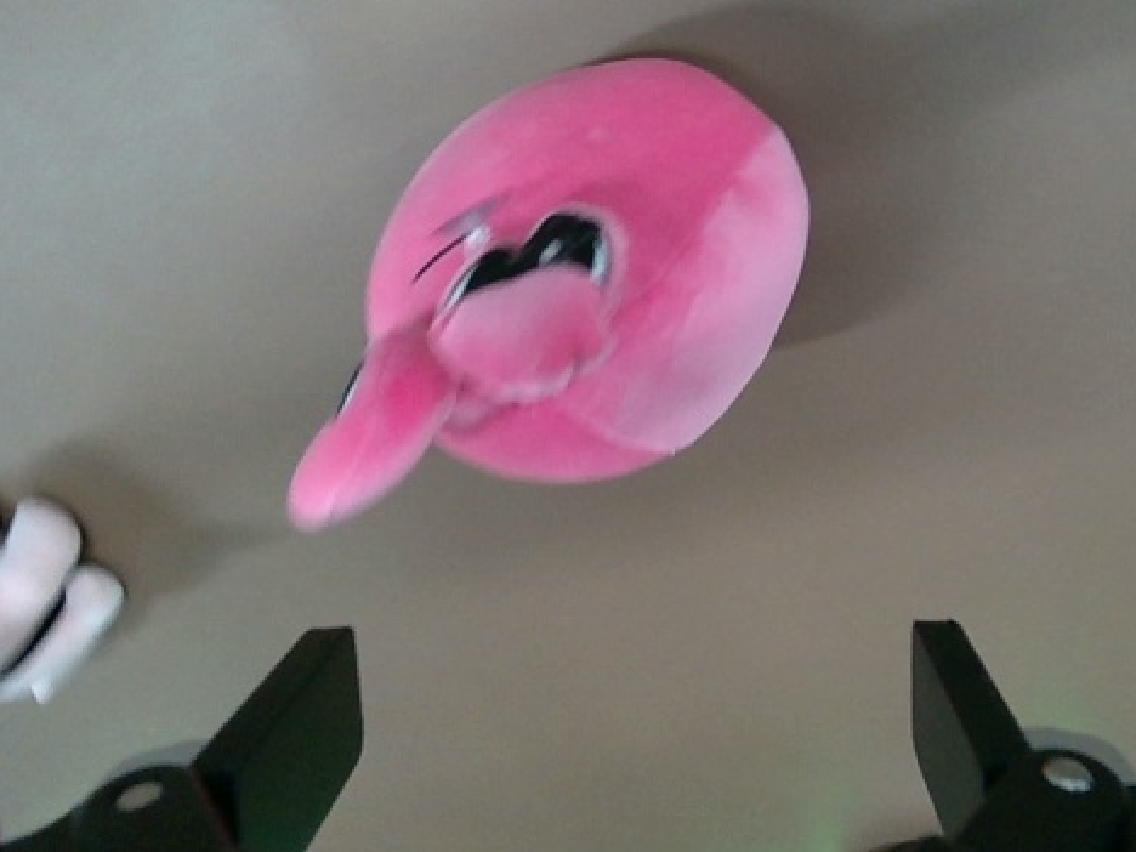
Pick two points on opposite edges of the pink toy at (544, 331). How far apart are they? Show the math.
Physical size ≈ 14.1 cm
Opposite edges: (504, 98), (570, 481)
Size in the image = √((570 − 504)² + (481 − 98)²) = 389 px
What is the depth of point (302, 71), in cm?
42.1
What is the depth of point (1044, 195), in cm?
40.0
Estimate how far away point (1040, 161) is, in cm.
39.3
